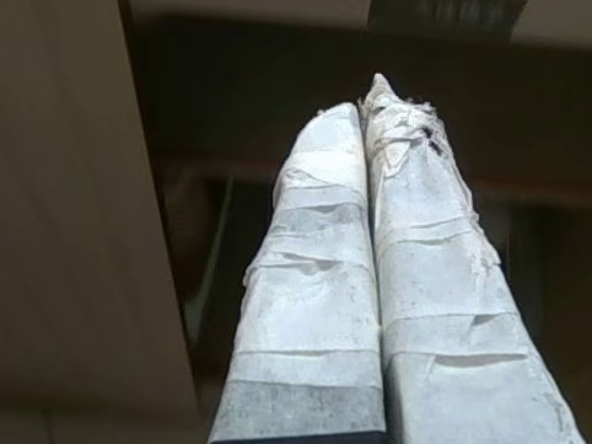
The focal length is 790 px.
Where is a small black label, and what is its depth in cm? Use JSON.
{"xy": [445, 10], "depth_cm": 36.0}
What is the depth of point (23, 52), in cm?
38.6
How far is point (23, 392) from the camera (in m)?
1.00
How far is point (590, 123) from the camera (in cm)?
75.3
